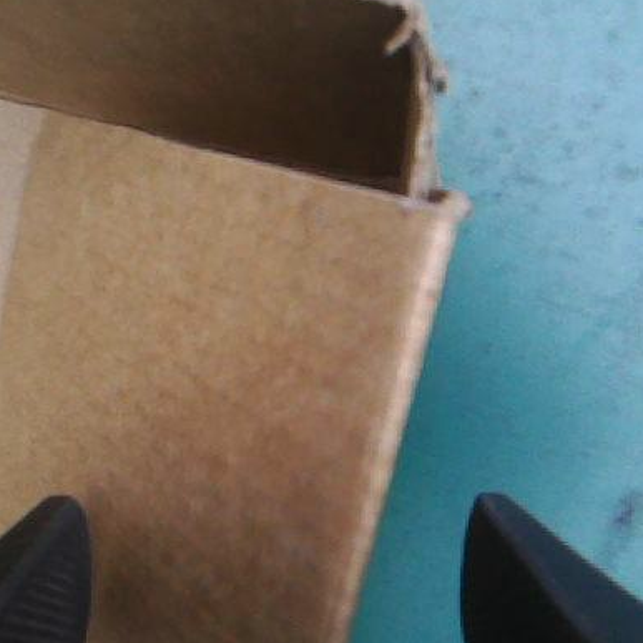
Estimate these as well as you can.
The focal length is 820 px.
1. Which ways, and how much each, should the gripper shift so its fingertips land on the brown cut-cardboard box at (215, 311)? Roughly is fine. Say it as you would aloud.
left: eight millimetres / up: thirty-seven millimetres / forward: two millimetres
